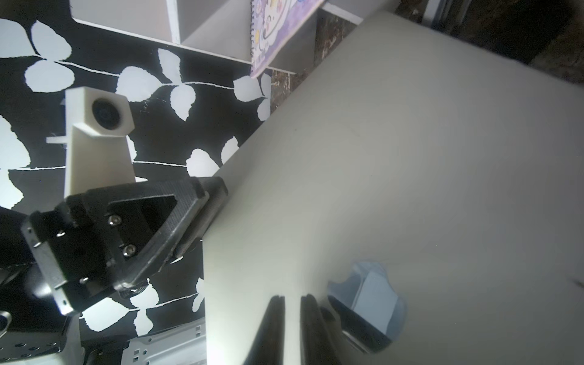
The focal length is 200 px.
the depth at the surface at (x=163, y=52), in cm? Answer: ~53.8 centimeters.
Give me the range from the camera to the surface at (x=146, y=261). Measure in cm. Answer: ~12.9 centimeters.
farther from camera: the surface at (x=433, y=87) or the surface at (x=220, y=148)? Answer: The surface at (x=220, y=148).
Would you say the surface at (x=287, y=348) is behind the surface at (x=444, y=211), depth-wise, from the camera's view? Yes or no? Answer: Yes.
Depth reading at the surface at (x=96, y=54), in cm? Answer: ~48.2 centimeters.
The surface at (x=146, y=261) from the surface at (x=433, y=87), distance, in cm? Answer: ~18.1 centimeters.
